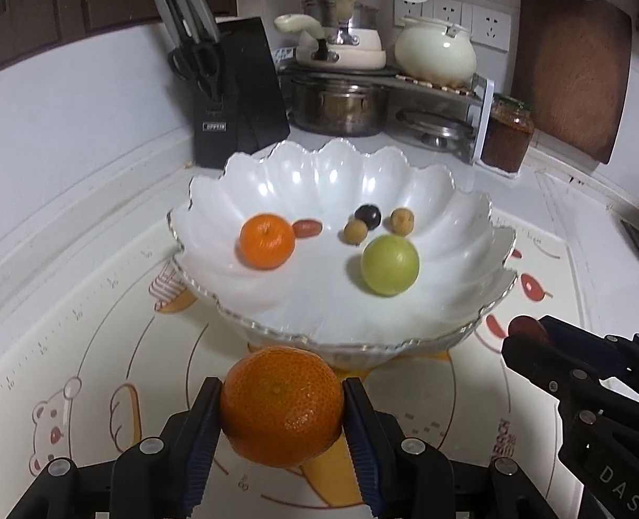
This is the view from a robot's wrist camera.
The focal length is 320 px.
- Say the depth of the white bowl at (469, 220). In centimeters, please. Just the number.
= 29.5
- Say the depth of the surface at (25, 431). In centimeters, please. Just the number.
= 14.3
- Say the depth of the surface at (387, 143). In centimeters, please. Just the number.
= 59.3
